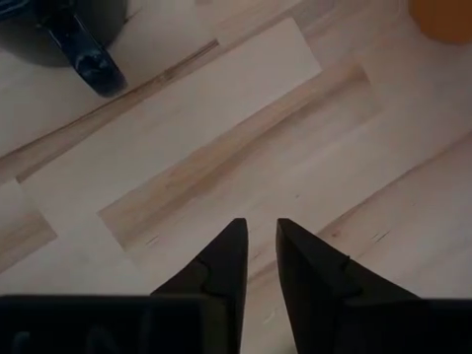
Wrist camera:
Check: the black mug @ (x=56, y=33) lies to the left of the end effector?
yes
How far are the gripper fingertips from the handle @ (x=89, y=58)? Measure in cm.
about 10.9 cm
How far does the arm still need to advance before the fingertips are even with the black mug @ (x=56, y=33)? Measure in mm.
about 49 mm
